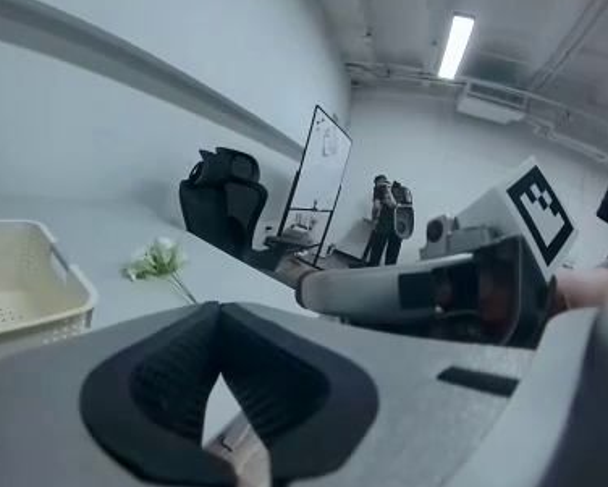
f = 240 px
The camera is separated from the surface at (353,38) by 2.63 m.
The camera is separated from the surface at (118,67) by 0.71 m.
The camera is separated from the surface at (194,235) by 0.94 m.
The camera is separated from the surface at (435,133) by 3.89 m.
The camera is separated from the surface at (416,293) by 0.14 m.
